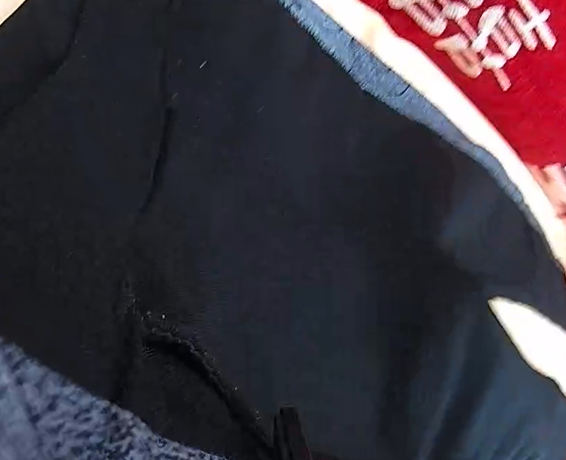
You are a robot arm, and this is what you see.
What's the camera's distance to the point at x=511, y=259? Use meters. ~0.401 m.
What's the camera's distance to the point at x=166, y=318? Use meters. ~0.137 m.
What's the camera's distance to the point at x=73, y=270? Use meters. ~0.114 m.
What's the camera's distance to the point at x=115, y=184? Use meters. ~0.135 m.
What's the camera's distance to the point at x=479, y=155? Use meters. ~0.423 m.
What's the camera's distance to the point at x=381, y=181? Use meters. ~0.266 m.
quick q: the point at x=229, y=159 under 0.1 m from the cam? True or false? False.
